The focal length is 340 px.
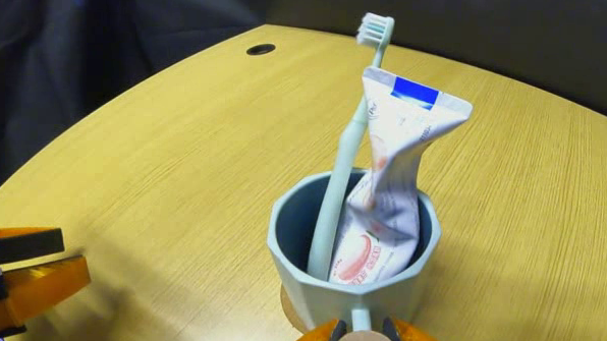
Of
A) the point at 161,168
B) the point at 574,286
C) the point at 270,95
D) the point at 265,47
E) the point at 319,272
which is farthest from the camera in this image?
the point at 265,47

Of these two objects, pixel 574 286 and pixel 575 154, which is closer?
pixel 574 286

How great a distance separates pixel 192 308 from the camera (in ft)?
0.82

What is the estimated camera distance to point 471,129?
36.0cm

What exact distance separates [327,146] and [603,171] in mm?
348

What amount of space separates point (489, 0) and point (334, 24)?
301 mm

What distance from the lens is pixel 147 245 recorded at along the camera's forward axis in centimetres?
31.0

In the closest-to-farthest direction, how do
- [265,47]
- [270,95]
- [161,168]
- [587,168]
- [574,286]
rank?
1. [574,286]
2. [587,168]
3. [161,168]
4. [270,95]
5. [265,47]

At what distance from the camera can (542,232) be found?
0.771 feet

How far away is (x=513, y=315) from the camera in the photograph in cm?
18.8

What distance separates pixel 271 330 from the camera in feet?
0.74

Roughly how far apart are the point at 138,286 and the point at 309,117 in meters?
0.31

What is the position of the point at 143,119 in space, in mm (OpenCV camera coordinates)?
(-275, -99, 500)

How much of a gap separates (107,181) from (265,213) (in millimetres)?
257

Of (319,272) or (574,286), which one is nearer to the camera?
(319,272)

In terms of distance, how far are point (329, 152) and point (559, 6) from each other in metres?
0.41

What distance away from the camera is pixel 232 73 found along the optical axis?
0.57m

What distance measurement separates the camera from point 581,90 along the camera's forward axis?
35.3 cm

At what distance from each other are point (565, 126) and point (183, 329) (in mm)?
530

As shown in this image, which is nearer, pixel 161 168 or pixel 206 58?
pixel 161 168

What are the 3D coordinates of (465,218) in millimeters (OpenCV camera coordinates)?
(147, 49, 267)

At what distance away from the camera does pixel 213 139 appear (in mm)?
423

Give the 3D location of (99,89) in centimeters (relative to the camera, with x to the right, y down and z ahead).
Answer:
(-61.8, -27.7, 80.0)
